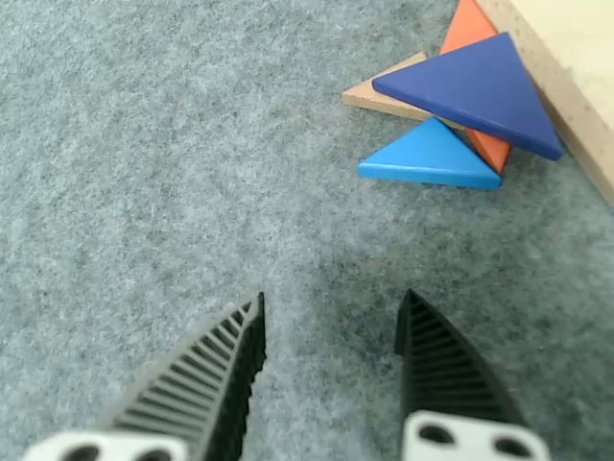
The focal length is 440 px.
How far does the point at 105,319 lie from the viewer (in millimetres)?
172

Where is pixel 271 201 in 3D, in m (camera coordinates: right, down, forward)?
(-0.010, -0.009, 0.164)

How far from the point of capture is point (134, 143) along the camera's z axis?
0.626 ft

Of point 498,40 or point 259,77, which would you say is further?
point 259,77

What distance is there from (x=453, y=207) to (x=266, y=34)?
108 mm

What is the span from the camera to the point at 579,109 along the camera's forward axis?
0.415ft

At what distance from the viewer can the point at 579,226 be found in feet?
0.425

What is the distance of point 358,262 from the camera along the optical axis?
0.147 m

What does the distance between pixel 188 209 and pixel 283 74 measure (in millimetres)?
67

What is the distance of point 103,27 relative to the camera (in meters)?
0.216

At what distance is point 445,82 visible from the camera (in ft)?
0.453

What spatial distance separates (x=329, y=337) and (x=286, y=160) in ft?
0.220

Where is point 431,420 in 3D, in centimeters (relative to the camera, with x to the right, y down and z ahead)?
(2.4, 3.5, 7.9)

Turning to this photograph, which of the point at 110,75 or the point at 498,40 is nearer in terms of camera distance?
the point at 498,40

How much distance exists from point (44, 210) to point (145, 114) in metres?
0.062

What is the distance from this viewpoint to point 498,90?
0.133m

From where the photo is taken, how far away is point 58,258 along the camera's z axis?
187 mm

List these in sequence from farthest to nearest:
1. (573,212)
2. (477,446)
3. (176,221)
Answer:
1. (176,221)
2. (573,212)
3. (477,446)

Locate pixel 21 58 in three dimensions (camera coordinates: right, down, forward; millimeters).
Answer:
(-143, -87, 226)

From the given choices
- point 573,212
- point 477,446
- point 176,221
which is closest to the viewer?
point 477,446

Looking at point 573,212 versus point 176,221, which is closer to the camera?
point 573,212

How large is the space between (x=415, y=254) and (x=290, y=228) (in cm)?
4.5

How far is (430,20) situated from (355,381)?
132mm
